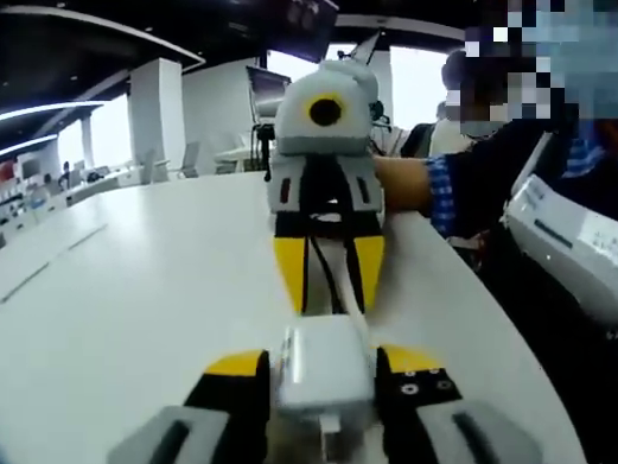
Which is closer: the spot at [267, 134], the white charger adapter @ [323, 368]?
Answer:
The white charger adapter @ [323, 368]
How far from the camera would you say the spot at [396, 97] is? Report lengths in m. Round it.
Answer:
4.1m
How much distance separates the camera from the spot at [214, 74]? Report lengths in m. Round it.
Answer:
4.3m
what is distance of the spot at [153, 216] to the camera
Report lengths in m. Round it.
Answer:
0.4m
is the spot at [396, 121] nearer to camera compared to the spot at [229, 160]
True or false?
Answer:
False
Is the spot at [286, 443] more distant from the camera than 0.2m? True or false?
Answer:
False
Kindly provide the distance between the white charger adapter @ [323, 368] and the spot at [153, 216]. Report lengths in m. Round it.
Answer:
0.5m
